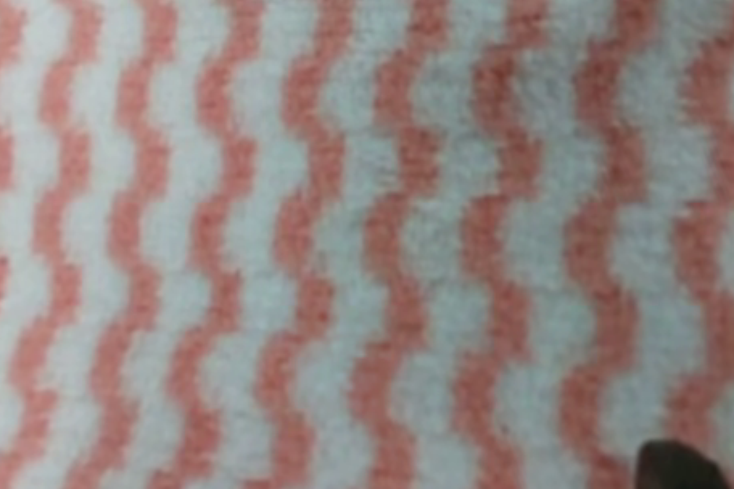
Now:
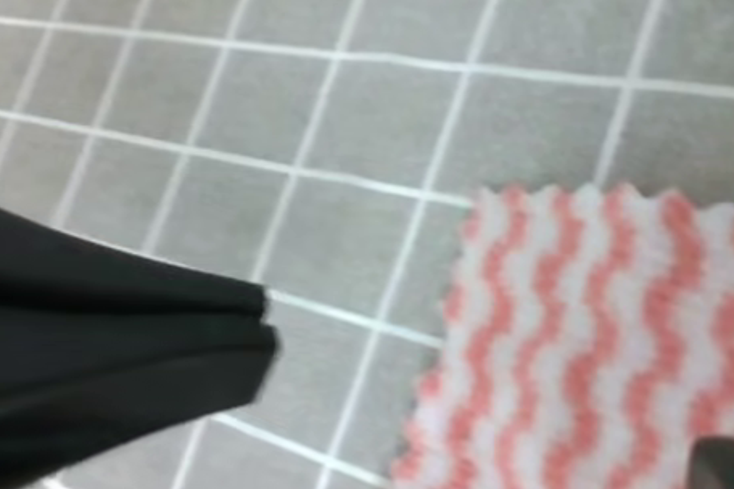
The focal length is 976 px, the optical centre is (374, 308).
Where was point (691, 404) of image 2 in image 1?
out of view
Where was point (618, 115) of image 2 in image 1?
out of view
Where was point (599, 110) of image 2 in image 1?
out of view
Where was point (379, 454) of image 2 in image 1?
out of view
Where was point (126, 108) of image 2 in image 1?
out of view
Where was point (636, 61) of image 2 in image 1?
out of view
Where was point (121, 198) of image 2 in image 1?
out of view
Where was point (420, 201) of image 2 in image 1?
out of view
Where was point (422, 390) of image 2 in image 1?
out of view
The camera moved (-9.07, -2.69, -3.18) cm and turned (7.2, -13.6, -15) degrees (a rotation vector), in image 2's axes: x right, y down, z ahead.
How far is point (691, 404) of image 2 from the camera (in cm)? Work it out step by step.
Match in image 1: out of view, so can't triangulate
Depth by eye ≈ 20.6 cm
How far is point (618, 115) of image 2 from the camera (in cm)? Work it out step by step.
Match in image 1: out of view, so can't triangulate
Depth by eye ≈ 24.0 cm
